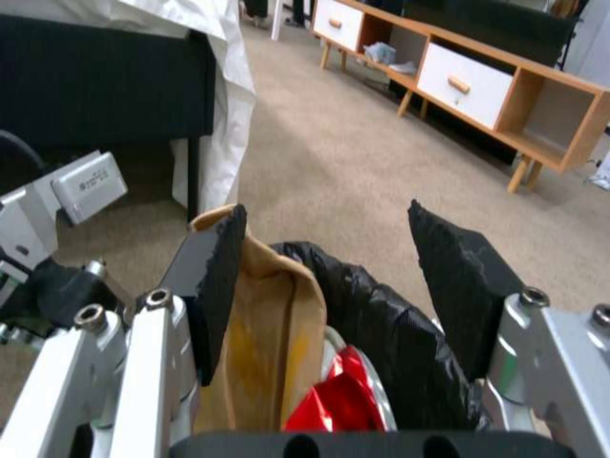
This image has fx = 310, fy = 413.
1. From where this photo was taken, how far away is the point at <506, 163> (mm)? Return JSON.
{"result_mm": 1695}
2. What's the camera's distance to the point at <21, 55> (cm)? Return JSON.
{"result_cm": 46.2}
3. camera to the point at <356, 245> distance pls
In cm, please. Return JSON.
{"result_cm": 86.8}
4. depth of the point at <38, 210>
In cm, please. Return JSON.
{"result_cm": 17.5}
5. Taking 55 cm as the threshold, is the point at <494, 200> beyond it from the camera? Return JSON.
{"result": true}
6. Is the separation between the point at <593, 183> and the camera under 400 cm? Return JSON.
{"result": true}
